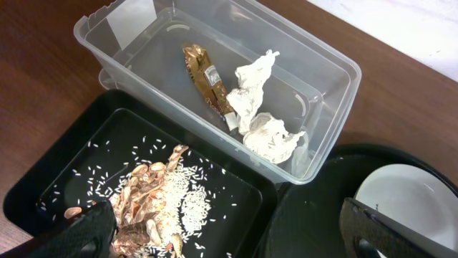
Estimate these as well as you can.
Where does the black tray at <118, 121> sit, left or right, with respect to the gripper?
left

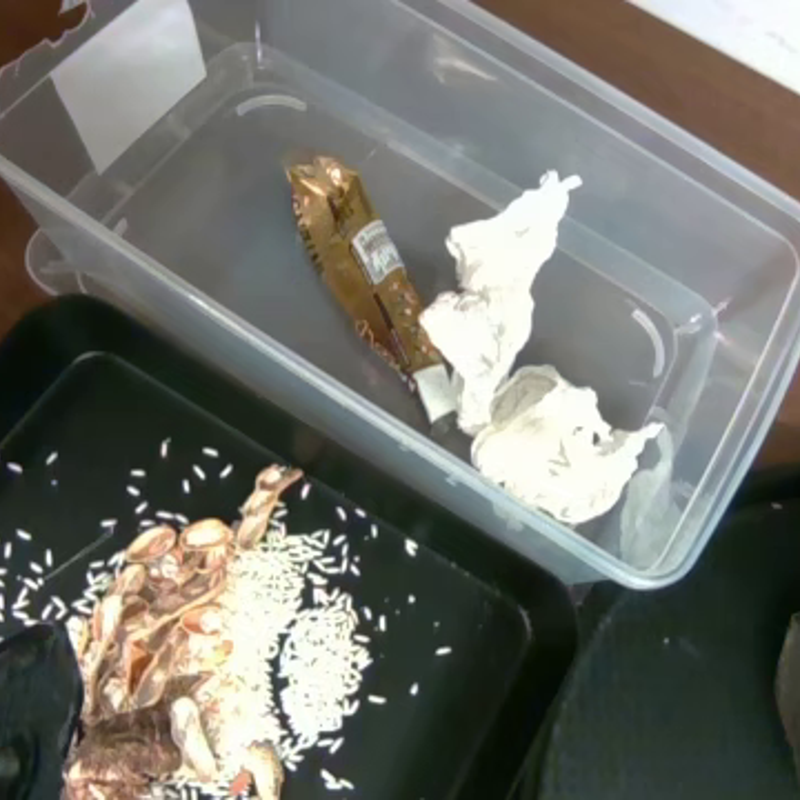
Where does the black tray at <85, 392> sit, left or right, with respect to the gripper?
left

